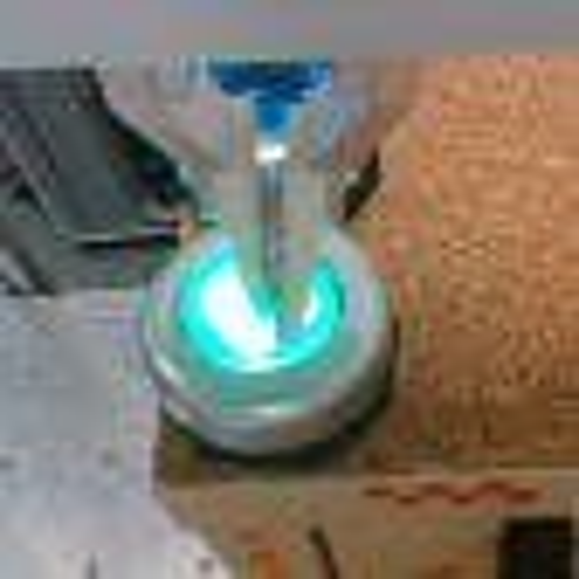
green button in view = Yes
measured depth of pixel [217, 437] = 18.8 cm
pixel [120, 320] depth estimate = 75.2 cm
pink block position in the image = No pink block in this image
